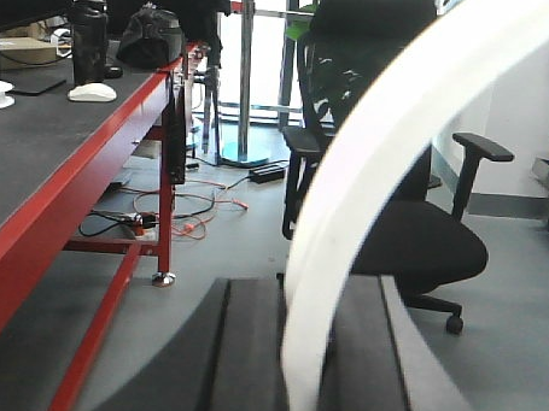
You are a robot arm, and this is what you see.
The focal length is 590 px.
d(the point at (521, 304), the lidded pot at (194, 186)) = Not found.
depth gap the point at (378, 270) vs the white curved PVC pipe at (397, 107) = 1.4 metres.
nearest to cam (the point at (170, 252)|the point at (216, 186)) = The point at (170, 252).
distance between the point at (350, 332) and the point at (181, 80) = 1.9 metres.
